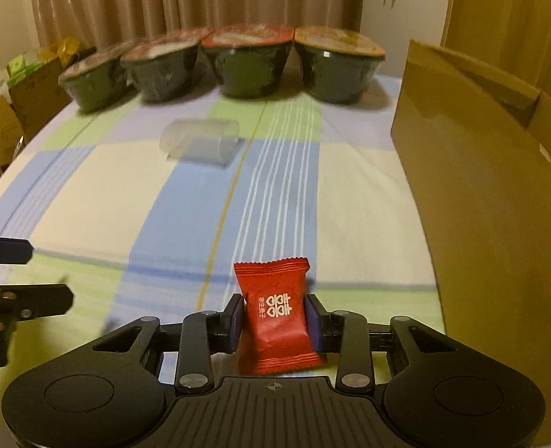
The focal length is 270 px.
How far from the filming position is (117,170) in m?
0.26

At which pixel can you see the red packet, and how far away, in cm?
(276,317), 12.3 cm

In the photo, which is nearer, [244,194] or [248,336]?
[248,336]

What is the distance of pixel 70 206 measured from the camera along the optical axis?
0.752 ft

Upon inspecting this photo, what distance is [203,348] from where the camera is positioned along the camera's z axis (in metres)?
0.07

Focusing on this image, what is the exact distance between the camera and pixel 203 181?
0.24 meters

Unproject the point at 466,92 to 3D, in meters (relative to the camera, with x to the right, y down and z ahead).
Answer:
(0.121, -0.086, 0.131)

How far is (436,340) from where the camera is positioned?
69 millimetres

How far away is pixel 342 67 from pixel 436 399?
354mm

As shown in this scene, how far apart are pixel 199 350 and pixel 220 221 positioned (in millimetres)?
150

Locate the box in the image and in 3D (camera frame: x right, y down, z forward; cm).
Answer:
(478,186), at (11.7, -2.3, 12.8)

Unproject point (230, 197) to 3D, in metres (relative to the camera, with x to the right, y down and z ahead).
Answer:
(-0.037, -0.022, 0.229)

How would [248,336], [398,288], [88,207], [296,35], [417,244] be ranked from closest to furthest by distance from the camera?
1. [248,336]
2. [398,288]
3. [417,244]
4. [88,207]
5. [296,35]

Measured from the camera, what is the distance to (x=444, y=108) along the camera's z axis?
0.16 metres

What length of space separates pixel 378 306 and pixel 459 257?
0.06 m

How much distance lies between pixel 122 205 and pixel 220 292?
0.13 m

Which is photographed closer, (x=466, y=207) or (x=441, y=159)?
(x=466, y=207)

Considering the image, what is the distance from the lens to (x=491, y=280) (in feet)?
0.36

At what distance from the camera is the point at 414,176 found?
22.8cm
